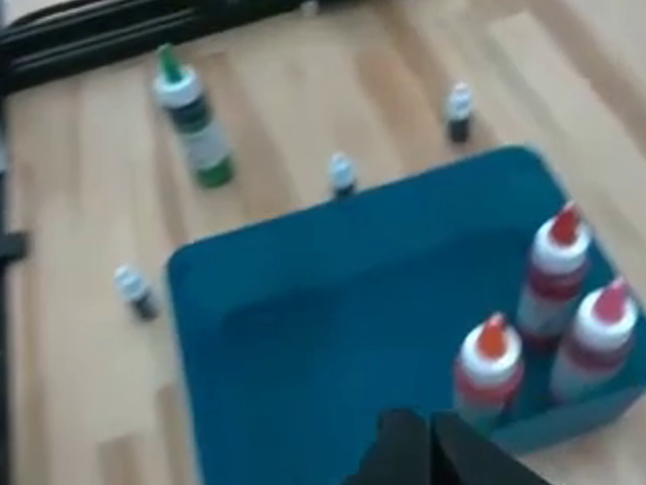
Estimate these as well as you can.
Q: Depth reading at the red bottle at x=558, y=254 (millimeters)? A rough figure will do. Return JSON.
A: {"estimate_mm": 356}
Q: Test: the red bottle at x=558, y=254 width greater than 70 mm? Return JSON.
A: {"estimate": false}
